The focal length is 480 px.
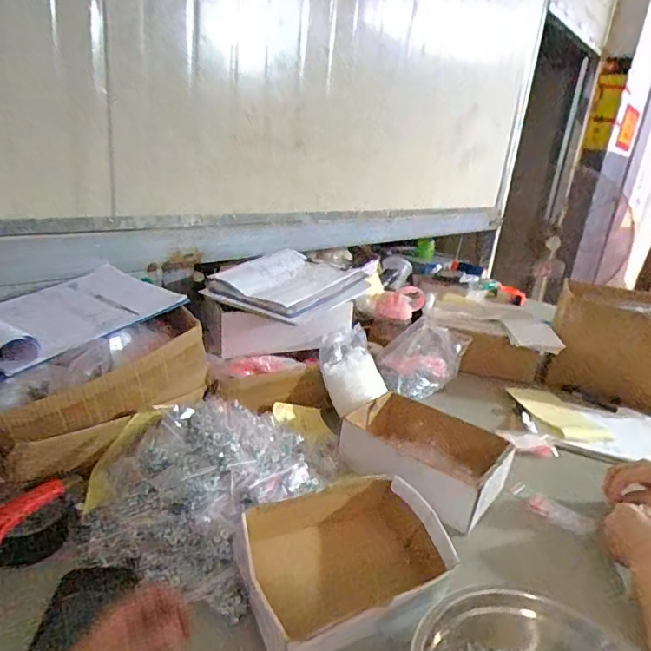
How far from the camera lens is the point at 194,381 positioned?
2.726ft

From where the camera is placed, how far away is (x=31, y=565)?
1.997 feet

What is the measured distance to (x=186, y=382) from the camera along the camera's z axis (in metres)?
0.81

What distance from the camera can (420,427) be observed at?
38.68 inches

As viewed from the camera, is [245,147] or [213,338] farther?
[245,147]

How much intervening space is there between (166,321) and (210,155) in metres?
0.58

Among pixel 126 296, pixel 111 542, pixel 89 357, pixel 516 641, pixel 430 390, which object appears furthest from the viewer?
pixel 430 390

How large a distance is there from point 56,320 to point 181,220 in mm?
405

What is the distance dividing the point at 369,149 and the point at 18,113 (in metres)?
1.10

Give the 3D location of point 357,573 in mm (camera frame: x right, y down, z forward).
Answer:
(43, 336, 657)

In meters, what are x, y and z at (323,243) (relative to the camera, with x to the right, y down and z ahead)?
(-0.007, -0.253, 1.493)

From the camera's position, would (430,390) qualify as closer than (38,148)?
No

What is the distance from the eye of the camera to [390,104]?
1485 millimetres

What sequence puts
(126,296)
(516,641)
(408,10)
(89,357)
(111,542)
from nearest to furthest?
(516,641) → (111,542) → (89,357) → (126,296) → (408,10)

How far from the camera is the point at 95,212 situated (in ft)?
2.99

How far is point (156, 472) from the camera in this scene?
0.67 meters

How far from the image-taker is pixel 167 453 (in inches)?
27.03

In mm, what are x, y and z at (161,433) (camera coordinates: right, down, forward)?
(-246, 163, 730)

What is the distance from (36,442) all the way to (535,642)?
2.159 feet

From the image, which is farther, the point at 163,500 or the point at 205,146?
the point at 205,146

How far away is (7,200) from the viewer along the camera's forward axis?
751 millimetres

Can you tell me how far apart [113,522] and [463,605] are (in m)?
0.45

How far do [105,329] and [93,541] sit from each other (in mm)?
302
